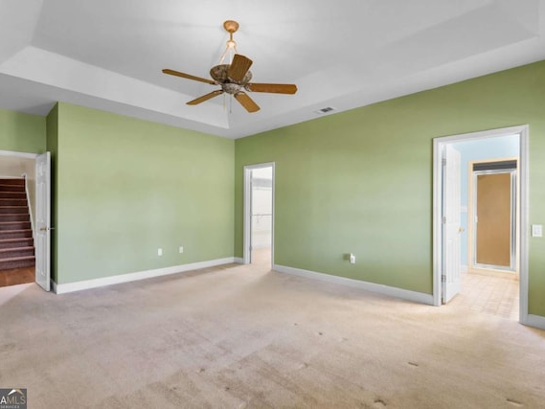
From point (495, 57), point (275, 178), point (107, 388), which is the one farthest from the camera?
point (275, 178)

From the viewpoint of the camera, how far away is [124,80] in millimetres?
4117

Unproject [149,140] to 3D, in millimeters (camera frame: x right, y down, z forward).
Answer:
(-2164, -1133, 5066)

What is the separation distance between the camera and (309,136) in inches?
200

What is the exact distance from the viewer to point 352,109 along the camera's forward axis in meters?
4.47

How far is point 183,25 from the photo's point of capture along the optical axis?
298 centimetres

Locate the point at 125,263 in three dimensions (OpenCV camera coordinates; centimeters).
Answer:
(-244, 99, 478)

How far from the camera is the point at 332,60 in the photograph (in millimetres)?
3689

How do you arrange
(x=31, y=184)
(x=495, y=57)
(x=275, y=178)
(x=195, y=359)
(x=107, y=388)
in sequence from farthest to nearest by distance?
(x=31, y=184) > (x=275, y=178) > (x=495, y=57) > (x=195, y=359) > (x=107, y=388)

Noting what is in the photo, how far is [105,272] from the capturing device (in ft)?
14.9

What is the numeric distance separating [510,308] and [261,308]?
312 centimetres

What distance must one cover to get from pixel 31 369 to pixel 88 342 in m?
0.47

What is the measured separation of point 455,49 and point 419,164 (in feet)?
4.52

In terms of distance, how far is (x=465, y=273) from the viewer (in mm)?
5530

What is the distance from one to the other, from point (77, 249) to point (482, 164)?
7201 mm

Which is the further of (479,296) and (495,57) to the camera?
(479,296)

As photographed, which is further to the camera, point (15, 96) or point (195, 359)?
point (15, 96)

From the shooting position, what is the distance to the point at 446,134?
11.8 feet

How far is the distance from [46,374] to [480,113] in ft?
16.0

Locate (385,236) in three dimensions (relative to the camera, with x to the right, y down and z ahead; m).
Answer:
(1.63, 0.46, 4.14)

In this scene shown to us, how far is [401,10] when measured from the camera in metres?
2.74

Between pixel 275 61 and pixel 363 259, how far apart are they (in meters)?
3.07

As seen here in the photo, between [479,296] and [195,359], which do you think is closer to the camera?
[195,359]
